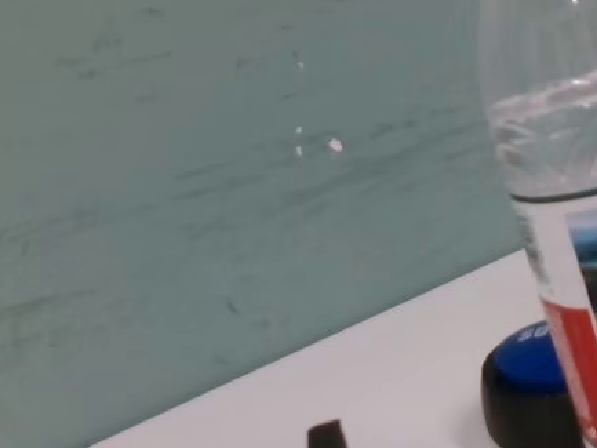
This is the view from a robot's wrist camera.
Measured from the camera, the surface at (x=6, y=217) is 50.0 centimetres away.
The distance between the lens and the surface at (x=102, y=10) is 50.8 centimetres.
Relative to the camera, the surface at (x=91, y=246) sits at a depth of 51.7 centimetres.
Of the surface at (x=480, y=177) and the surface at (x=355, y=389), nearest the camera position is the surface at (x=355, y=389).
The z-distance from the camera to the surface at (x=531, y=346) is 35.8 centimetres.
